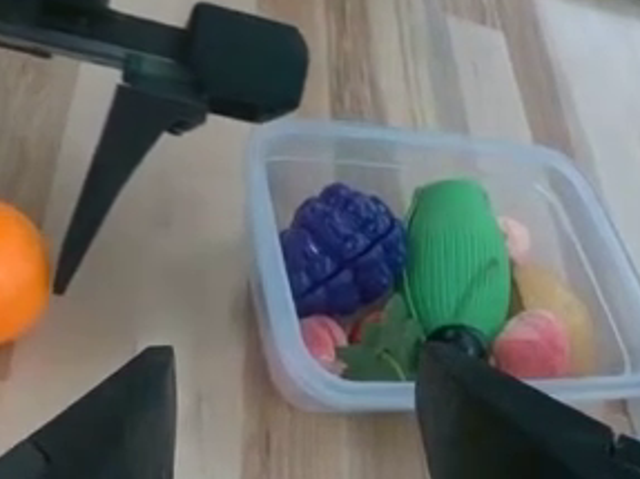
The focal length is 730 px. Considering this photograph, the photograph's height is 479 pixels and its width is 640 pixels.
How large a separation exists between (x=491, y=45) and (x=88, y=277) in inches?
12.94

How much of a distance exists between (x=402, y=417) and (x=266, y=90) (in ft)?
0.501

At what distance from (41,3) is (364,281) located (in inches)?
6.04

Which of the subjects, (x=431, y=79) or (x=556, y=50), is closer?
(x=431, y=79)

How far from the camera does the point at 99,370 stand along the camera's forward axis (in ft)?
0.847

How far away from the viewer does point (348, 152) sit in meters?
0.312

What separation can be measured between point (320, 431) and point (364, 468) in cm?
2.2

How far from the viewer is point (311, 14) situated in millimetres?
433

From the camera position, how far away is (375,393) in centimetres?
24.0

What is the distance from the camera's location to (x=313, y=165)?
307 mm

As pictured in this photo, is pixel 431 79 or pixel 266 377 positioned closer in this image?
pixel 266 377

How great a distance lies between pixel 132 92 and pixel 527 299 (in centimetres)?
18.9

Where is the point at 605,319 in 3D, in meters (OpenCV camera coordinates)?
(0.122, 0.035, 0.330)

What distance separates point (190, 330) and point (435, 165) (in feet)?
0.441

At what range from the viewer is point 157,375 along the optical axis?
91mm

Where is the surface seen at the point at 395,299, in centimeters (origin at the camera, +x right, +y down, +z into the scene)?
(2.9, 2.4, 29.3)

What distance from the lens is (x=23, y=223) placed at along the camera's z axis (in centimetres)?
23.2

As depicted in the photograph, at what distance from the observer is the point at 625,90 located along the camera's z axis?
20.83 inches

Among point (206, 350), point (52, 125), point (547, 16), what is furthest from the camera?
point (547, 16)

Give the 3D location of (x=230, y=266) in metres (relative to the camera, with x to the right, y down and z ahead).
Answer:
(-0.039, 0.012, 0.309)

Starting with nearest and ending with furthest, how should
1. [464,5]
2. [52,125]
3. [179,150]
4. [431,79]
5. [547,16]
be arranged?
1. [52,125]
2. [179,150]
3. [431,79]
4. [464,5]
5. [547,16]

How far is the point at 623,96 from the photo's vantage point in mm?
522

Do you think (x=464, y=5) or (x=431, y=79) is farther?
(x=464, y=5)
